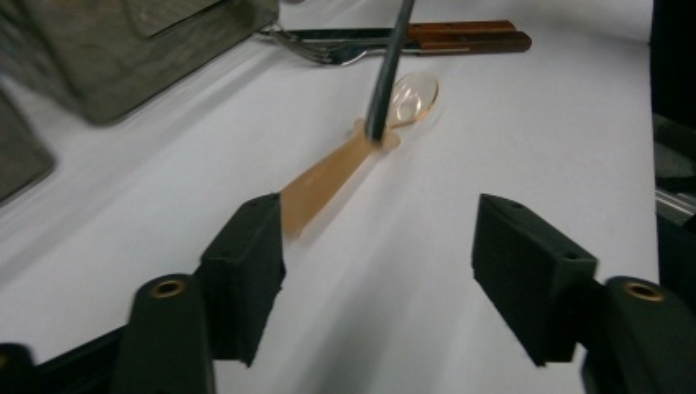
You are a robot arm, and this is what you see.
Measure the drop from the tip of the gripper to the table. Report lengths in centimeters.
4.3cm
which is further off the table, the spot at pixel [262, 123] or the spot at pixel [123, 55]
the spot at pixel [123, 55]
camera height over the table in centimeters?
13.6cm
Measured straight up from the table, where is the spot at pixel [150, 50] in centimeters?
2.6cm
